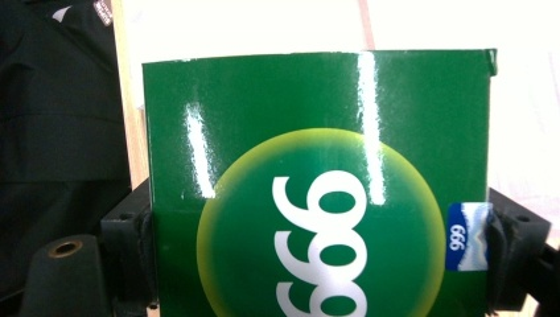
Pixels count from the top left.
**Locate the box with one point.**
(x=317, y=198)

